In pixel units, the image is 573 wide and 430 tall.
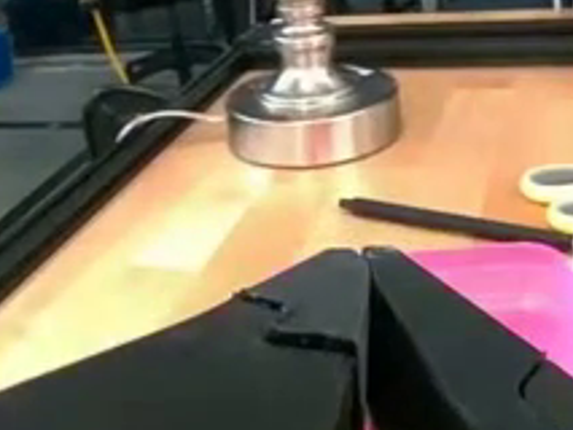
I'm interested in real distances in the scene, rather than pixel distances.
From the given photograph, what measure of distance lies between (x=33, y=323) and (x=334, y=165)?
0.775 ft

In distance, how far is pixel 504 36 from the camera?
0.768 m

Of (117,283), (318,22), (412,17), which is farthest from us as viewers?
(412,17)

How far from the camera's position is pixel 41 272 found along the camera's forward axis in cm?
50.9

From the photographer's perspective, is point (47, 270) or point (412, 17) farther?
point (412, 17)

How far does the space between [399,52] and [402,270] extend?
0.700 meters

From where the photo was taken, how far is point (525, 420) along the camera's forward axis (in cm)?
6.7

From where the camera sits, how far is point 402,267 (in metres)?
0.100

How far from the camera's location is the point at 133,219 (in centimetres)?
55.9

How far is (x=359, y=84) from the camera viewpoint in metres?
0.637

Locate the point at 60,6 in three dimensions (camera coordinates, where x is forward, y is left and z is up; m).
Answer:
(3.846, 1.024, 0.945)

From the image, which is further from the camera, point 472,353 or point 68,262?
point 68,262

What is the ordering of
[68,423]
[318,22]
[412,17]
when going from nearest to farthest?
1. [68,423]
2. [318,22]
3. [412,17]

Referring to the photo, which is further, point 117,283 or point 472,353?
point 117,283

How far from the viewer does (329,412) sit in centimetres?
6.6

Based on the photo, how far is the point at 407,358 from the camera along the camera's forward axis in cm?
8.2

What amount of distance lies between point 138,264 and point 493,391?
1.459 feet

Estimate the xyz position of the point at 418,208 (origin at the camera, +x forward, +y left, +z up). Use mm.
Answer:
(515, -77, 5)

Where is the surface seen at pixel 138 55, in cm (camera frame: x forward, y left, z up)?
(347.8, 60.2, 65.2)

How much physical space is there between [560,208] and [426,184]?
0.291 ft

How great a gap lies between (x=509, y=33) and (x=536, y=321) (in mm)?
434

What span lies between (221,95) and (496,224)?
32.9cm

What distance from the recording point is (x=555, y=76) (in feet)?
2.315
